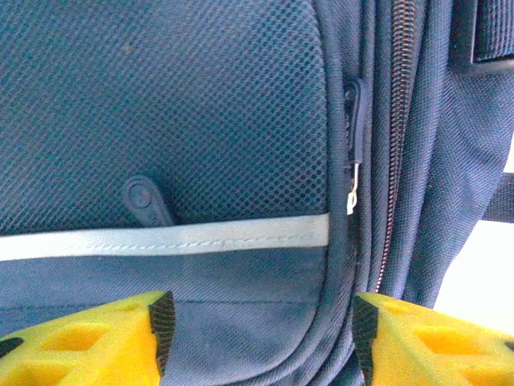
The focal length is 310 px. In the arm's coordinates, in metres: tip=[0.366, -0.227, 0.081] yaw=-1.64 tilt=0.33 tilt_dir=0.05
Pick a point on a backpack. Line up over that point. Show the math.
Backpack: at (265, 160)
Going straight down, the gripper lands at: (262, 295)
Gap right in the image ≈ 0.001 m
Gap up in the image ≈ 0.043 m
Image right, in the arm's axes = (cos(yaw), sin(yaw)) = (cos(-1.64), sin(-1.64)) = (-0.069, -0.998)
Image up, in the arm's axes = (-sin(yaw), cos(yaw)) = (0.998, -0.069)
Move = gap right × image right + gap up × image up = 0.001 × (-0.069, -0.998) + 0.043 × (0.998, -0.069) = (0.043, -0.004) m
Target = tip + move = (0.366, -0.227) + (0.043, -0.004) = (0.409, -0.231) m
Distance to move = √(0.043² + (-0.004)²) = 0.043 m
Lined up before the move (within 0.02 m)? 0.043 ≥ 0.02, so no
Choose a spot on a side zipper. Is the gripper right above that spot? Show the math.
Side zipper: at (407, 22)
Going straight down, the gripper lands at: (262, 295)
Gap right in the image ≈ 0.044 m
Gap up in the image ≈ 0.084 m
Image right, in the arm's axes = (cos(yaw), sin(yaw)) = (cos(-1.64), sin(-1.64)) = (-0.069, -0.998)
Image up, in the arm's axes = (-sin(yaw), cos(yaw)) = (0.998, -0.069)
Move = gap right × image right + gap up × image up = 0.044 × (-0.069, -0.998) + 0.084 × (0.998, -0.069) = (0.081, -0.050) m
Target = tip + move = (0.366, -0.227) + (0.081, -0.050) = (0.447, -0.277) m
Distance to move = √(0.081² + (-0.050)²) = 0.095 m
Lined up (within 0.02 m)? 0.095 ≥ 0.02, so no
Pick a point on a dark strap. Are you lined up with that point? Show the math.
Dark strap: at (500, 209)
Going straight down, the gripper lands at: (262, 295)
Gap right in the image ≈ 0.110 m
Gap up in the image ≈ 0.018 m
Image right, in the arm's axes = (cos(yaw), sin(yaw)) = (cos(-1.64), sin(-1.64)) = (-0.069, -0.998)
Image up, in the arm's axes = (-sin(yaw), cos(yaw)) = (0.998, -0.069)
Move = gap right × image right + gap up × image up = 0.110 × (-0.069, -0.998) + 0.018 × (0.998, -0.069) = (0.010, -0.111) m
Target = tip + move = (0.366, -0.227) + (0.010, -0.111) = (0.376, -0.338) m
Distance to move = √(0.010² + (-0.111)²) = 0.111 m
Lined up (within 0.02 m)? 0.111 ≥ 0.02, so no
